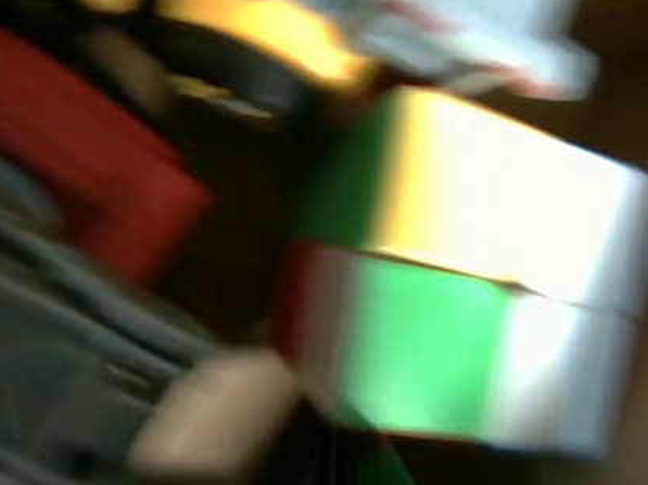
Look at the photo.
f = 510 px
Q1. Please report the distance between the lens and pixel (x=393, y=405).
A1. Roughly 2.9 inches from the viewpoint.

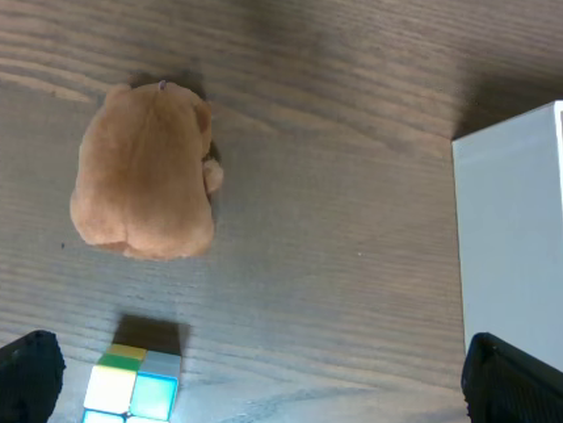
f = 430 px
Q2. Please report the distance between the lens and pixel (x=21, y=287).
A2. Roughly 11.1 inches from the viewpoint.

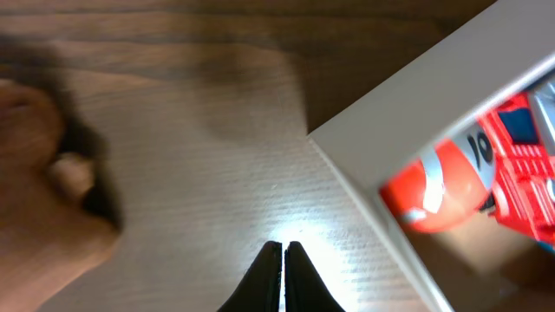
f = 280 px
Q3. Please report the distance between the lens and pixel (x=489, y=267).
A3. Roughly 7.9 inches from the viewpoint.

